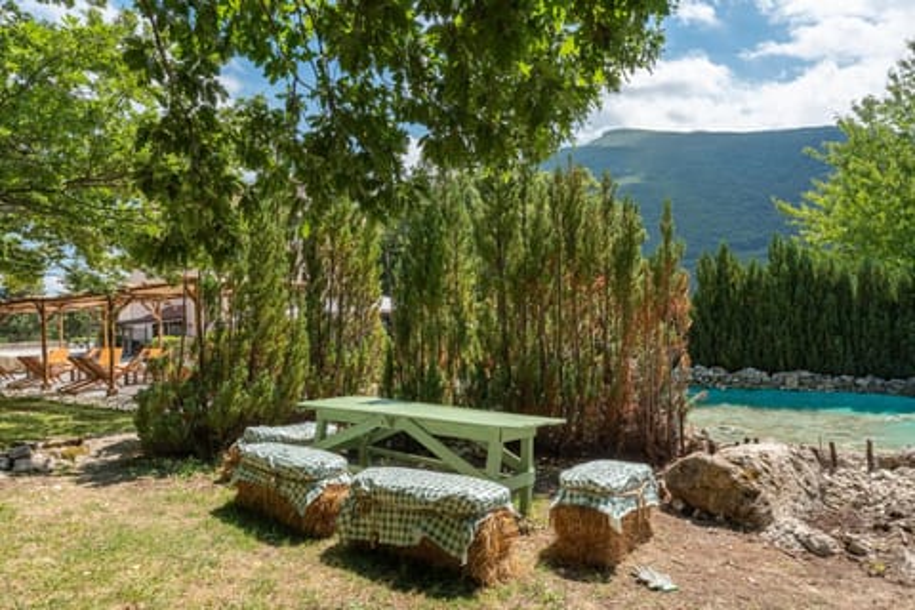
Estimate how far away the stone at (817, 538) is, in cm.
460.9
